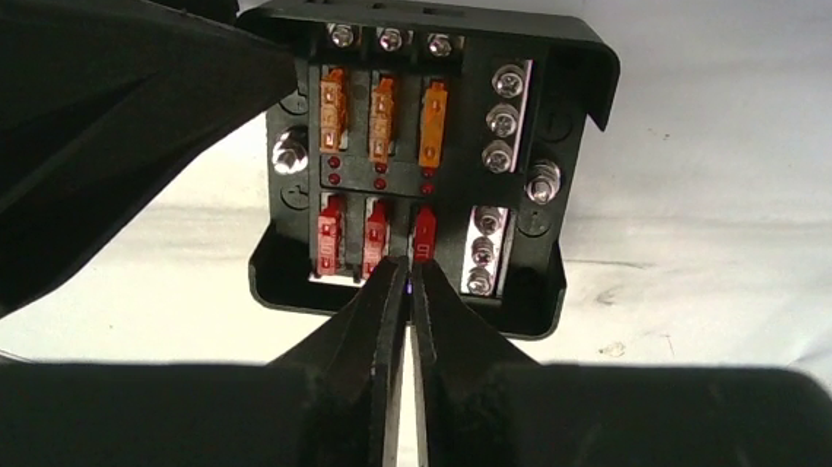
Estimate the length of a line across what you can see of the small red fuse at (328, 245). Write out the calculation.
Actual size ~ 2.2 cm
Endpoints: (327, 275), (331, 196)
Size in the image = sqrt((331 - 327)**2 + (275 - 196)**2) = 79 px
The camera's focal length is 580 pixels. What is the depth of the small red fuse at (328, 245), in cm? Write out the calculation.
Depth = focal length * actual size / size in the image = 580 * 2.2 / 79 = 16.2 cm
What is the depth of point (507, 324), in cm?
15.7
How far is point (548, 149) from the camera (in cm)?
14.6
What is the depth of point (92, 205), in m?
0.115
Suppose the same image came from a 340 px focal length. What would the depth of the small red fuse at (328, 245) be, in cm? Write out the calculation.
Depth = focal length * actual size / size in the image = 340 * 2.2 / 79 = 9.5 cm
